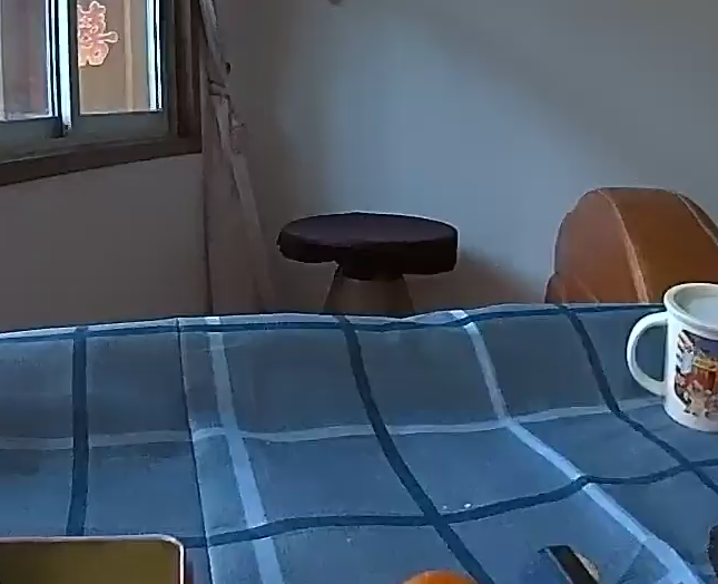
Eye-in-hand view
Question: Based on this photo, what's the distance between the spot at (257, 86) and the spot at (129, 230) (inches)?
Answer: Approx. 37.7 inches

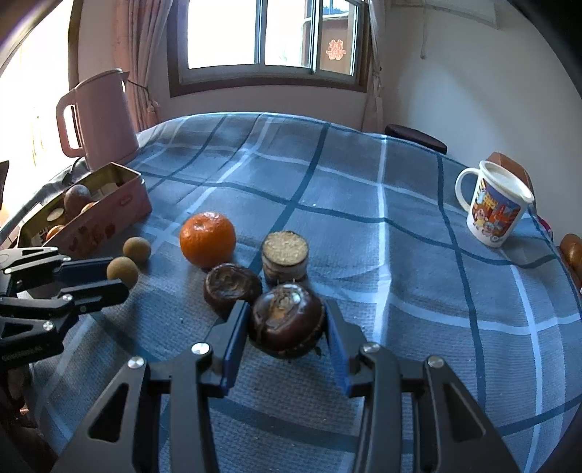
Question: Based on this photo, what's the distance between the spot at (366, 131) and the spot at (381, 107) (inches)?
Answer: Approx. 13.2 inches

